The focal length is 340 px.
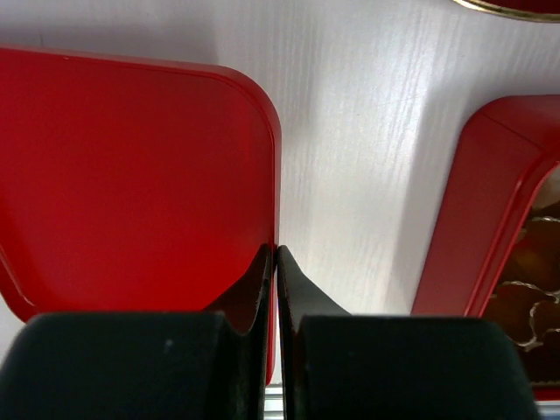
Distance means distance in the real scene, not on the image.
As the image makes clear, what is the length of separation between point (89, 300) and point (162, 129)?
0.15 metres

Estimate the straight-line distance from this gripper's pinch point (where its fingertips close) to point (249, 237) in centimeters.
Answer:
1.7

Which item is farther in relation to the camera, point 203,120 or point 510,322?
point 510,322

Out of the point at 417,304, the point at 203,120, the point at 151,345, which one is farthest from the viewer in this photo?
the point at 417,304

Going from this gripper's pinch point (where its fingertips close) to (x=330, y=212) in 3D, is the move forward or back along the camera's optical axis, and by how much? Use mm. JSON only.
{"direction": "forward", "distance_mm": 59}

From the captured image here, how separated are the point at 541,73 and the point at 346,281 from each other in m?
0.16

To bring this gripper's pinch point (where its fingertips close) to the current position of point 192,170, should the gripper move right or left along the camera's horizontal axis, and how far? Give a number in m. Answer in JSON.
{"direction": "left", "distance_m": 0.036}

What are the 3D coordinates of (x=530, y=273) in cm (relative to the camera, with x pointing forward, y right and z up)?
(18.8, 13.8, -3.4)

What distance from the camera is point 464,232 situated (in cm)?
18.3

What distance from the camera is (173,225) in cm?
17.7

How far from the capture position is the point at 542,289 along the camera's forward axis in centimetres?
18.4

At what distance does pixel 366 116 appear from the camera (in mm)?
177

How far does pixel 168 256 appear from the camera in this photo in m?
0.19

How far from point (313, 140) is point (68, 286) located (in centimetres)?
18.4

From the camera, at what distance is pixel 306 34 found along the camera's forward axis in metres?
0.15

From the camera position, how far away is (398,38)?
157mm

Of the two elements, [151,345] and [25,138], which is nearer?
[151,345]

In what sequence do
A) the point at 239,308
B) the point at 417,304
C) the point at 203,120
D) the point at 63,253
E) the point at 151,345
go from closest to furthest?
the point at 151,345, the point at 239,308, the point at 203,120, the point at 63,253, the point at 417,304

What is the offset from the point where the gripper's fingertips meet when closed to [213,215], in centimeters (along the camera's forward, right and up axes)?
(1.4, -2.9, 1.6)

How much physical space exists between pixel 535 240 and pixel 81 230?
25.8 cm

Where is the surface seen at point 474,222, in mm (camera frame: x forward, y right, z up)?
(174, 99, -5)

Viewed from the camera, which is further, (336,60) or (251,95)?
(336,60)

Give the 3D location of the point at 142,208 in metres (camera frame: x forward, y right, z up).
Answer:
(0.176, -0.071, 0.002)

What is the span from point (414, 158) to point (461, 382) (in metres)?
0.18

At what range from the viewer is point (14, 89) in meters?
0.15

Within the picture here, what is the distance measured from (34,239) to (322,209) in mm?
173

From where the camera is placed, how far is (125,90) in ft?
0.46
